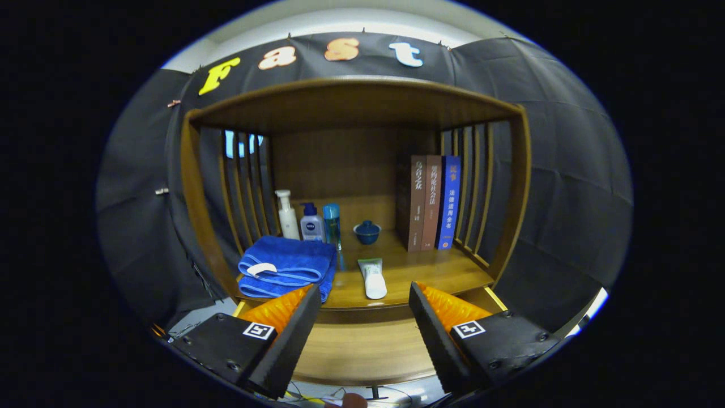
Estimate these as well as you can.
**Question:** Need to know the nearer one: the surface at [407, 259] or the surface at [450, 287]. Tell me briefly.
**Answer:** Closer: the surface at [450, 287]

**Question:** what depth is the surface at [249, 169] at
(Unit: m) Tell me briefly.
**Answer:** Looks like 0.369 m.

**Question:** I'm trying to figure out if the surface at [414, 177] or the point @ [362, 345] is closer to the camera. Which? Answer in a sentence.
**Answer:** It's the point @ [362, 345].

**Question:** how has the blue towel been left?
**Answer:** folded in a pile

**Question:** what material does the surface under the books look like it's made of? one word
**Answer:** wood

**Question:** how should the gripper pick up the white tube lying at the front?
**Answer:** grip it gently across its sides so it doesn't get squeezed hard, then lift it straight up.

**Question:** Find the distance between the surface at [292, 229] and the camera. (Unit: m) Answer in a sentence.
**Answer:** The surface at [292, 229] sits about 0.443 m away.

